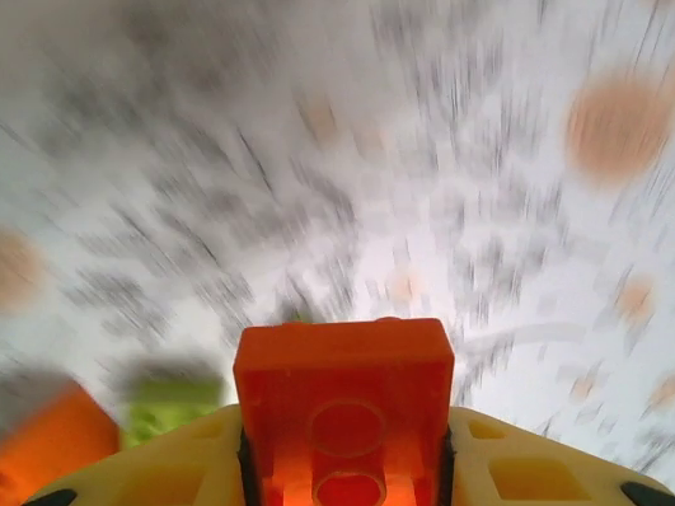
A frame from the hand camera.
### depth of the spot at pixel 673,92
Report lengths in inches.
Roughly 6.8 in.

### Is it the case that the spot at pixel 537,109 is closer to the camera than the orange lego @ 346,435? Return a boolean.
False

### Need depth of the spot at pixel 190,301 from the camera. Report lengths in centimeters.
Roughly 17.4 cm.

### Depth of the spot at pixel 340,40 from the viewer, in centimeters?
Roughly 15.8 cm.

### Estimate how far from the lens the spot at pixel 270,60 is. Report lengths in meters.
Roughly 0.157 m.

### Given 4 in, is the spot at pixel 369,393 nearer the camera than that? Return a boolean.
True

